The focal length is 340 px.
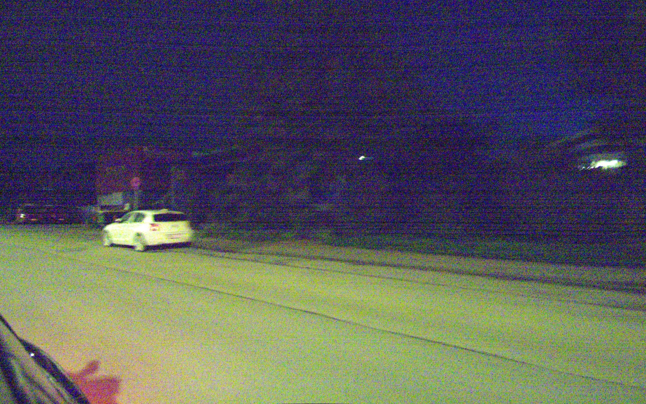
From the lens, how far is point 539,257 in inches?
304

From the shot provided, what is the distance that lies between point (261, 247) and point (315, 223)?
231cm

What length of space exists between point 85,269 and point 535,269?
1041 cm

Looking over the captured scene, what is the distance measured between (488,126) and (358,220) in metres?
14.5

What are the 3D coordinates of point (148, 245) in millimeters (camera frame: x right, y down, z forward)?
(-5716, 1457, 11296)

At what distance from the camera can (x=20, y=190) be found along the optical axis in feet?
167

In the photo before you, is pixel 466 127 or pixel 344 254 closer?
pixel 344 254

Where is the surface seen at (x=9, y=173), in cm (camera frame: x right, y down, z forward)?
(-4634, -404, 5036)

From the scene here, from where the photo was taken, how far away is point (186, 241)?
12095 mm

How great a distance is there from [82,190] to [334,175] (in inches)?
2686

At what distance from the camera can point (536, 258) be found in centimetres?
775

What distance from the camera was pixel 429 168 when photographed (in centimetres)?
1715

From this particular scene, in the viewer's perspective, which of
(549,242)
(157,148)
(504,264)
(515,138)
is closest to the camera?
(504,264)

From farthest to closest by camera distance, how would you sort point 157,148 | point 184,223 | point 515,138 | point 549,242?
point 157,148 > point 515,138 > point 184,223 > point 549,242

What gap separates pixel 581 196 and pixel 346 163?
7252 mm

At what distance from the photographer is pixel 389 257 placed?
897 cm

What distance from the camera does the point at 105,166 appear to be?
3597cm

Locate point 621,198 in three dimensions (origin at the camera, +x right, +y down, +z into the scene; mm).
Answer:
(6900, -59, 7642)

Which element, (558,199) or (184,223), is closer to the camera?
(558,199)

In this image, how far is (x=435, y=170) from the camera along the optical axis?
685 inches

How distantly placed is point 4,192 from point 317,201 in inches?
1999

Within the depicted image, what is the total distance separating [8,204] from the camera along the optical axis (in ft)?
162

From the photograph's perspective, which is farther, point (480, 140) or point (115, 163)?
point (115, 163)
